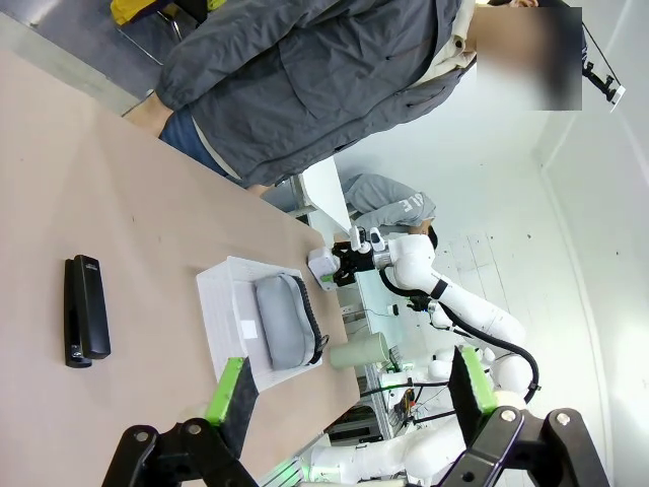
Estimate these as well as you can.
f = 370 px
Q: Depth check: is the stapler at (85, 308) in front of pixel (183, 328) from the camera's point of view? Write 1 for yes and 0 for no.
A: 1
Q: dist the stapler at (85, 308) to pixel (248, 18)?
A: 50.1 centimetres
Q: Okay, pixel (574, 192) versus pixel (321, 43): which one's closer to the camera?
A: pixel (321, 43)
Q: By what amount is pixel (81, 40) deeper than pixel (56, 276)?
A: 96.7 centimetres
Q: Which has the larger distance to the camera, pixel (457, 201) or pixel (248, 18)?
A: pixel (457, 201)
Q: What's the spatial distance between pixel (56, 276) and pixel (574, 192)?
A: 365.7 centimetres
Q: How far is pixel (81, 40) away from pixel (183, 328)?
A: 168.5 centimetres
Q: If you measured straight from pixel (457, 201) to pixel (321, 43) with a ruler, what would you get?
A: 335.1 centimetres
